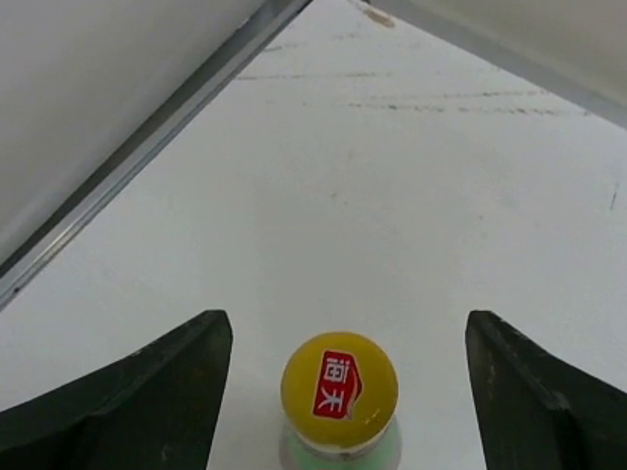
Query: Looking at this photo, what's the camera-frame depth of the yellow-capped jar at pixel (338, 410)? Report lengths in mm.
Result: 160 mm
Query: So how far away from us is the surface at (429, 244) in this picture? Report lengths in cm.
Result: 39.6 cm
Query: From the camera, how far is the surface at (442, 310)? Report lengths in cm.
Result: 37.3 cm
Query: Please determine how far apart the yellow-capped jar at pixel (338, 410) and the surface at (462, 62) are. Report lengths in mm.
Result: 383 mm
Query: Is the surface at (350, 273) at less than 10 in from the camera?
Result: nope
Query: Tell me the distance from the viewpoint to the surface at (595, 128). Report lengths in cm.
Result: 43.9 cm
